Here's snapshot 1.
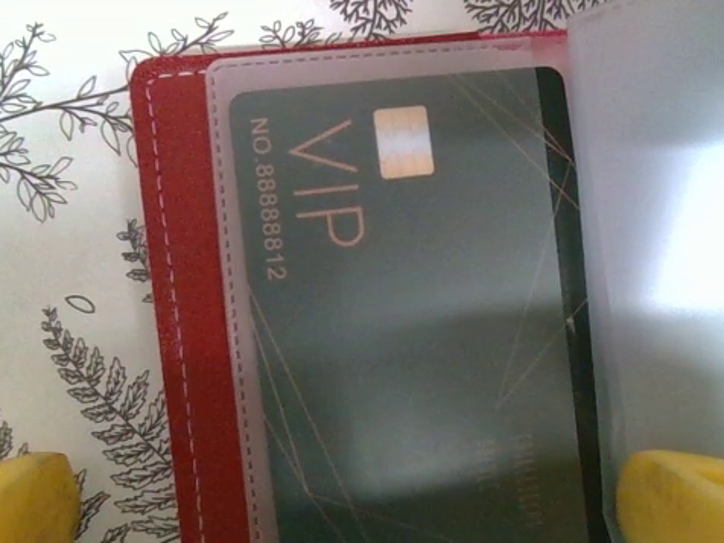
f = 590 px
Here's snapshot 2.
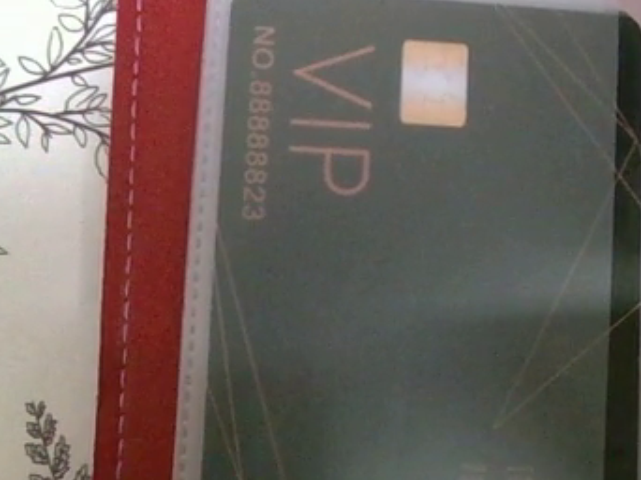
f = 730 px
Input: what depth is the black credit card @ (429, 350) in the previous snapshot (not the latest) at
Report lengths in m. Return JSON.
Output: {"estimate_m": 0.093}
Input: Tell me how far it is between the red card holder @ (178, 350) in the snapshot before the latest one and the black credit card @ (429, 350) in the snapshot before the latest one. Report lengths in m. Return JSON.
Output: {"estimate_m": 0.039}
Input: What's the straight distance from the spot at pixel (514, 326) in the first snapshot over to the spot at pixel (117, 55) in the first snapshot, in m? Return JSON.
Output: {"estimate_m": 0.083}
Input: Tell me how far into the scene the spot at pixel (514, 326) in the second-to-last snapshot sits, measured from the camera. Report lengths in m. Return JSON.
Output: {"estimate_m": 0.094}
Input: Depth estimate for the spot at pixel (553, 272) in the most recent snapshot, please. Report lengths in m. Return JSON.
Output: {"estimate_m": 0.092}
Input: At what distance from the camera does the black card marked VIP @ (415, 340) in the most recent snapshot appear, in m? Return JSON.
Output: {"estimate_m": 0.091}
